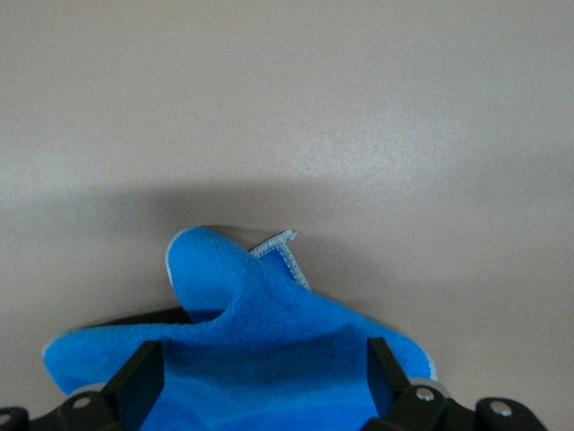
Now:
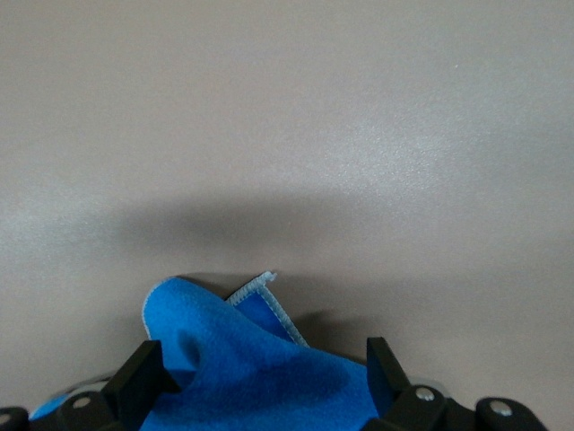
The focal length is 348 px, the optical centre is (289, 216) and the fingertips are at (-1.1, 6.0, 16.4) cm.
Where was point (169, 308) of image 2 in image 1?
[198, 250]
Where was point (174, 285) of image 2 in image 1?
[201, 232]
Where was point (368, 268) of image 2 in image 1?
[379, 237]
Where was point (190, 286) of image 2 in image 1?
[216, 235]
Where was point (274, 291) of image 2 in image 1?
[293, 249]
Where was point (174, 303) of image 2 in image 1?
[203, 246]
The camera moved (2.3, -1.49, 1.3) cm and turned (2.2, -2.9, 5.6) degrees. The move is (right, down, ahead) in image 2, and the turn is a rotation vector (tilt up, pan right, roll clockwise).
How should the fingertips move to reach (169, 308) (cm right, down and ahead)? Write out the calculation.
Match in image 1: (198, 250)
Lens distortion: small
Corrected for the turn = (198, 250) rotated by (-2.2, 2.9, -5.6) degrees = (221, 271)
Parallax in x = 221 - 169 = 52 px
Pixels from centre = 221 - 289 = -68 px
Depth = (focal length * move right - pixels from centre * move ahead) / parallax = (348 * 2.3 - (-68) * 1.3) / 52 = (800.4 - (-88.4)) / 52 = 888.8 / 52 = 17.1 cm
Right of the camera = (x - centre x) * depth / focal length = (169 - 289) * 17.1 / 348 = -5.9 cm
Down from the camera = (y - centre y) * depth / focal length = (308 - 216) * 17.1 / 348 = 4.5 cm
From the fingertips = (right, down, depth) - fingertips = (-5.9, 4.5, 17.1) - (-1.1, 6.0, 16.4) = (-4.8, -1.5, 0.7) cm
Between the fingers? maybe
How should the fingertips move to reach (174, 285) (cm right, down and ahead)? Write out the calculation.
Match in image 1: (201, 232)
Lens distortion: small
Corrected for the turn = (201, 232) rotated by (-2.2, 2.9, -5.6) degrees = (222, 253)
Parallax in x = 222 - 174 = 48 px
Pixels from centre = 222 - 289 = -67 px
Depth = (focal length * move right - pixels from centre * move ahead) / parallax = (348 * 2.3 - (-67) * 1.3) / 48 = (800.4 - (-87.1)) / 48 = 887.5 / 48 = 18.5 cm
Right of the camera = (x - centre x) * depth / focal length = (174 - 289) * 18.5 / 348 = -6.1 cm
Down from the camera = (y - centre y) * depth / focal length = (285 - 216) * 18.5 / 348 = 3.7 cm
From the fingertips = (right, down, depth) - fingertips = (-6.1, 3.7, 18.5) - (-1.1, 6.0, 16.4) = (-5.0, -2.3, 2.1) cm
Between the fingers? no
